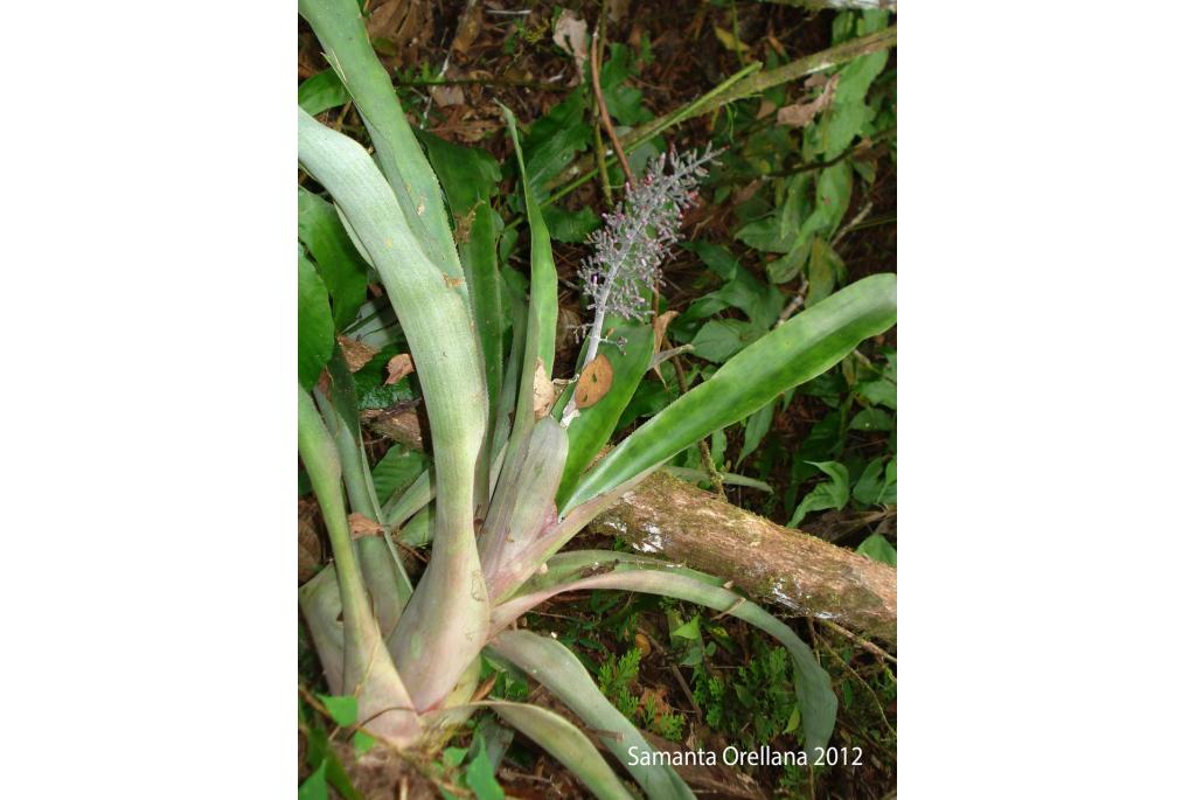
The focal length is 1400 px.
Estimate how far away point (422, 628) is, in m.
1.341
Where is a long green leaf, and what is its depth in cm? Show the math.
Location: (447, 408)
Endpoints: (347, 83), (452, 686)
Apparent size = sqrt((452 - 347)^2 + (686 - 83)^2) = 612 px
True size: about 58.4 cm
Depth = focal length * true size / apparent size = 1400 * 58.4 / 612 = 133.6 cm
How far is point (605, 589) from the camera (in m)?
1.427
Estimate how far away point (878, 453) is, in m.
1.489
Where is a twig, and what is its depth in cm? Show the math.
Location: (602, 106)
Endpoints: (604, 4), (628, 183)
Apparent size = sqrt((628 - 604)^2 + (183 - 4)^2) = 181 px
True size: about 19.2 cm
Depth = focal length * true size / apparent size = 1400 * 19.2 / 181 = 148.5 cm
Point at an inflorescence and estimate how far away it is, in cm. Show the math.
Location: (638, 241)
Endpoints: (585, 362), (688, 152)
Apparent size = sqrt((688 - 585)^2 + (362 - 152)^2) = 234 px
True size: about 23.4 cm
Depth = focal length * true size / apparent size = 1400 * 23.4 / 234 = 140.0 cm
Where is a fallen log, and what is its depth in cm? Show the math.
Location: (736, 545)
Endpoints: (366, 416), (894, 606)
Apparent size = sqrt((894 - 366)^2 + (606 - 416)^2) = 561 px
True size: about 59.2 cm
Depth = focal length * true size / apparent size = 1400 * 59.2 / 561 = 147.7 cm
